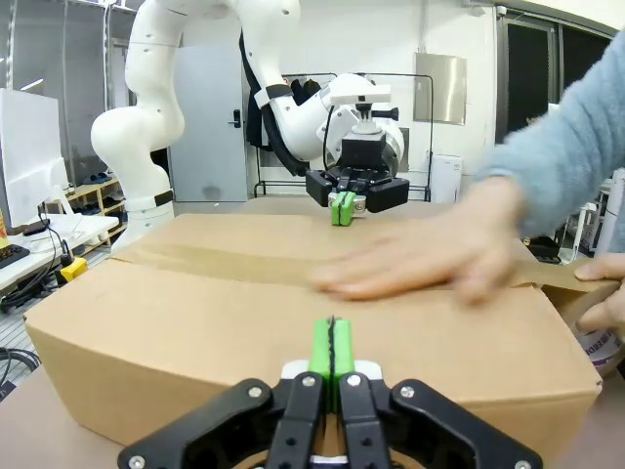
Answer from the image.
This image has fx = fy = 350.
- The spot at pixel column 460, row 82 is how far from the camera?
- Approximately 3.44 m.
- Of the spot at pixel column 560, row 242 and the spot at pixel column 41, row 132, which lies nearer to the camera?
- Looks like the spot at pixel column 41, row 132.
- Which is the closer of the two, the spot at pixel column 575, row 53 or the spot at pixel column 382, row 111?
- The spot at pixel column 382, row 111, it seems.
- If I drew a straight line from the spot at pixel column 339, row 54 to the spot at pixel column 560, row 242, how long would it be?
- approx 2.96 m
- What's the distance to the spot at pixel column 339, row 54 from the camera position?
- Maybe 3.50 m.
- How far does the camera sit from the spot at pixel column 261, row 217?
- Estimated at 0.37 m.
